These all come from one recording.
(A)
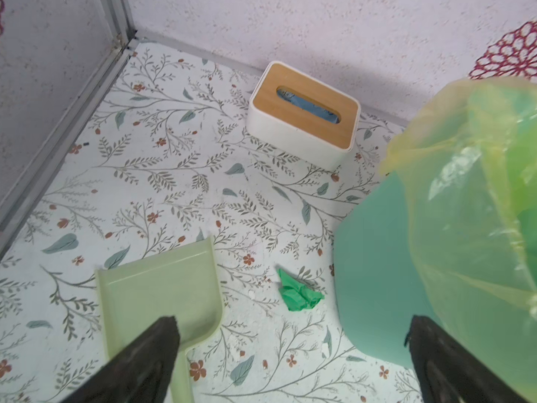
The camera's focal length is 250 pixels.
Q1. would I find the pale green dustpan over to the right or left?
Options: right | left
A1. left

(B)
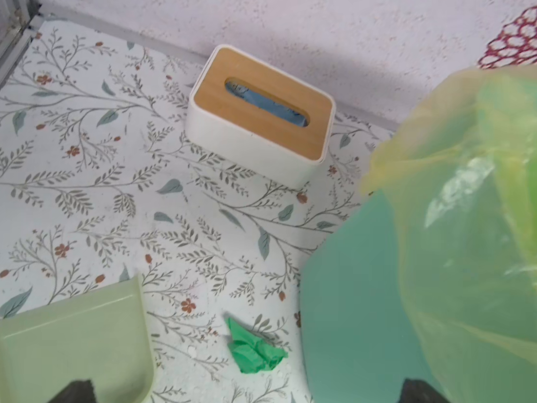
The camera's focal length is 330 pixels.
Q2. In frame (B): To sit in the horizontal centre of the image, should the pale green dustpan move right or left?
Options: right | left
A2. right

